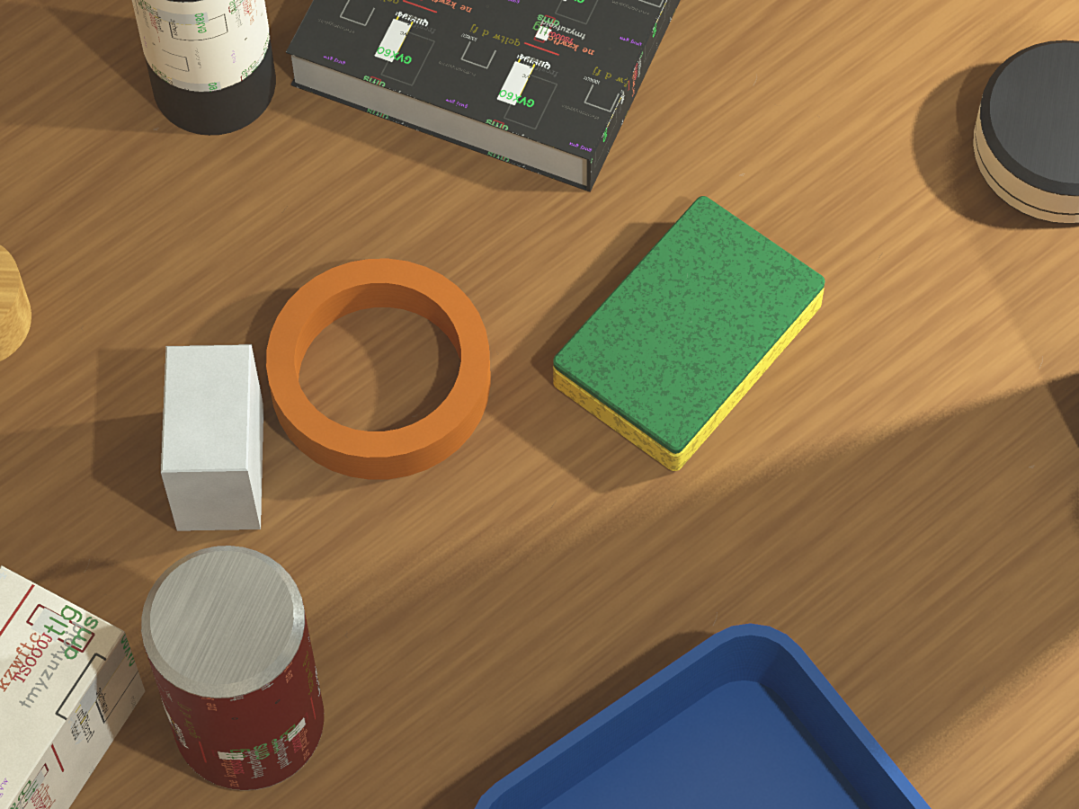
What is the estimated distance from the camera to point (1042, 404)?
55.74 inches

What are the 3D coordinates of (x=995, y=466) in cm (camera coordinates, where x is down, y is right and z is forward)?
(2.8, 20.8, 140.2)

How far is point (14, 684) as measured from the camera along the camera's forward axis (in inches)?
50.46

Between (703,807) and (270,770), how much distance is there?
0.187 m

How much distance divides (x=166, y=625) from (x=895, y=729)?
1.076ft

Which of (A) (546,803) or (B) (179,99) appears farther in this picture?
(B) (179,99)

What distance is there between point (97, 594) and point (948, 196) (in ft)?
1.447

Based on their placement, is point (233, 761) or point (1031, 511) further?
point (1031, 511)

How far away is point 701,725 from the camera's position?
1.345 m

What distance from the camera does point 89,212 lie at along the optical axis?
146.3cm

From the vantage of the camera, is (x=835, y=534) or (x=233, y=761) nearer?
(x=233, y=761)

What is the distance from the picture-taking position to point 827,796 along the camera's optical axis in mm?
1330

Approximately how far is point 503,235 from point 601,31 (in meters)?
0.110

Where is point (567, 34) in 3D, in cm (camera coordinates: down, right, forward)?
(-17.6, 1.4, 147.0)

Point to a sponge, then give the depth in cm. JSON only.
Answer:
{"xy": [688, 333], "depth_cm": 140.4}

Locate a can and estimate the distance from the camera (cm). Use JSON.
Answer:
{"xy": [235, 666], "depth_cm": 123.1}

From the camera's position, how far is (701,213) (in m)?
1.431

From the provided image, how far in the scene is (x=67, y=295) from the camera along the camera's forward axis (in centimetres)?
144.4

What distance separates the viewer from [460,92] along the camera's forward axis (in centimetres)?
145.6
